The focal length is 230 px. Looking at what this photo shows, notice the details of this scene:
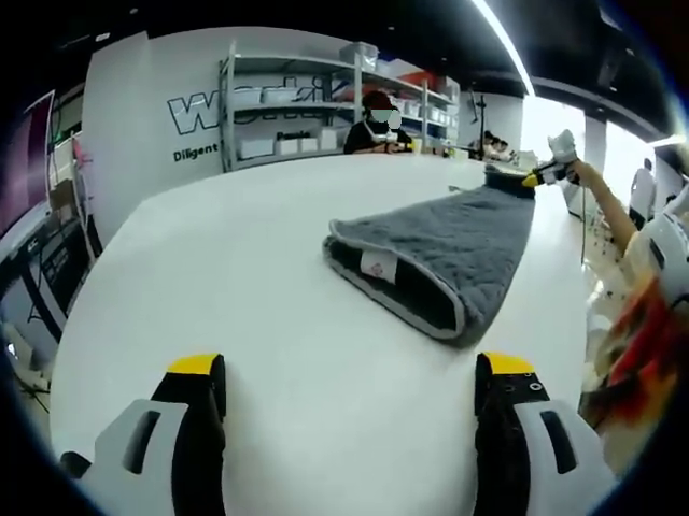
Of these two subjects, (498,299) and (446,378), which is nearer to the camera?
(446,378)

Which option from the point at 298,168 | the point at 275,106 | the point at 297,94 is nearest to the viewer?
the point at 298,168

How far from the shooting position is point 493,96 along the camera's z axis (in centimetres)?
363.8

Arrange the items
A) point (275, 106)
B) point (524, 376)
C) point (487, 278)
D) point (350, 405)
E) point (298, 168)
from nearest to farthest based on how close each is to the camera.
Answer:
point (524, 376)
point (350, 405)
point (487, 278)
point (298, 168)
point (275, 106)

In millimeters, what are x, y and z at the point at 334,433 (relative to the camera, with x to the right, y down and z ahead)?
(-7, 82, 83)

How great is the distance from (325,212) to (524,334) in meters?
0.297

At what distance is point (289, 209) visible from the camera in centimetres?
35.6

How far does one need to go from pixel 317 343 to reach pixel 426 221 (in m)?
0.182

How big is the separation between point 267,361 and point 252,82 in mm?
2918

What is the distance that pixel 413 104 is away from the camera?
9.415 feet

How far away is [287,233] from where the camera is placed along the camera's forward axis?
271mm

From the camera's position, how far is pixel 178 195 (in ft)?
1.900

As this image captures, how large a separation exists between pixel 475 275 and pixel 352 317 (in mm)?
97

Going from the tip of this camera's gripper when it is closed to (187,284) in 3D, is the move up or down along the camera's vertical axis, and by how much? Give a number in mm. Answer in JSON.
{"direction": "up", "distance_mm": 25}

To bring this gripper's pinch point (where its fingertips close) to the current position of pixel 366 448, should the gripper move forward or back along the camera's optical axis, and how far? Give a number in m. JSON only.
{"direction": "back", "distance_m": 0.048}

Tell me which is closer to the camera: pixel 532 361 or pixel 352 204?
pixel 532 361

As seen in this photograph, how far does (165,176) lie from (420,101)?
398.6 centimetres

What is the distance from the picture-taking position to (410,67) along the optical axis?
3.137 metres

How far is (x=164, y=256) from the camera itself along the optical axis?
0.229 meters

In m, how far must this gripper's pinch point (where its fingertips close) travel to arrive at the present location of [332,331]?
0.019

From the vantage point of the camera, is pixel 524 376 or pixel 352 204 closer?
pixel 524 376

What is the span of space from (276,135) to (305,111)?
0.529 meters

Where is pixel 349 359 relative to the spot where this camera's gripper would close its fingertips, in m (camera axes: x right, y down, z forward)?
(0.003, 0.008, -0.002)

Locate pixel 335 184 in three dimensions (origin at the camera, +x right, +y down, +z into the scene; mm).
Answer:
(-31, -169, 504)

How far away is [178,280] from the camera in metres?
0.186

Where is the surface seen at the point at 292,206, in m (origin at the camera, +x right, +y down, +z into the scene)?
(-0.093, -0.085, 0.364)

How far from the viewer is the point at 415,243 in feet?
0.623
